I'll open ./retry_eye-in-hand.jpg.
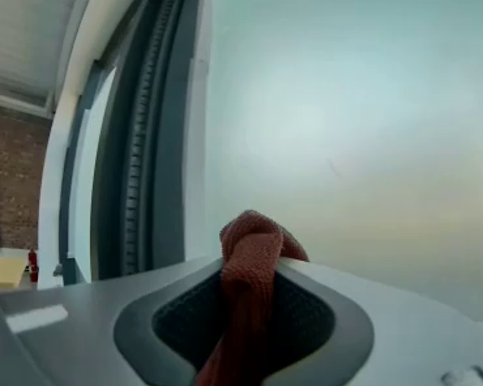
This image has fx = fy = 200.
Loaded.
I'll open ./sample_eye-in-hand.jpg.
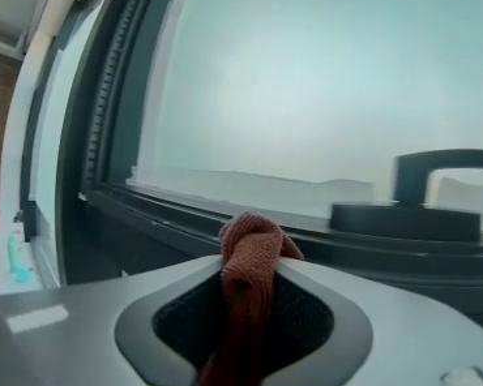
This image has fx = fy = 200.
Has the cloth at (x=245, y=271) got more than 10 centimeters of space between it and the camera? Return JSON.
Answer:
{"answer": false}
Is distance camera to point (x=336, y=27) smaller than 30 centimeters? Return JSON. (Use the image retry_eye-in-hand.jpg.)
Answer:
{"answer": true}
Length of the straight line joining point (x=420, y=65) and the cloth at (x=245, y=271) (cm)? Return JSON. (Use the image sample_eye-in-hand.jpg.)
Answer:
{"answer_cm": 22.8}
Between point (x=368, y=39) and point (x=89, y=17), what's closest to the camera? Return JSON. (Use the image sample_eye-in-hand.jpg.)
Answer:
{"answer": "point (x=368, y=39)"}
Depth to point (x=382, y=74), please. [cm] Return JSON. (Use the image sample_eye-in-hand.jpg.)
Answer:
{"answer_cm": 14.1}
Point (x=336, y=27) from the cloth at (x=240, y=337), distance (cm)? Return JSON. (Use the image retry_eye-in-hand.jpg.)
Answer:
{"answer_cm": 27.2}
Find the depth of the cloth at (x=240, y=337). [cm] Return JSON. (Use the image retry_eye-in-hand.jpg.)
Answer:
{"answer_cm": 9.1}
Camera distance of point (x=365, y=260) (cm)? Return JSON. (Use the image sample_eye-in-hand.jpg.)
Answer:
{"answer_cm": 10.8}
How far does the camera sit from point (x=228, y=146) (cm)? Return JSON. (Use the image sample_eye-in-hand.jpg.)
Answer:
{"answer_cm": 23.1}
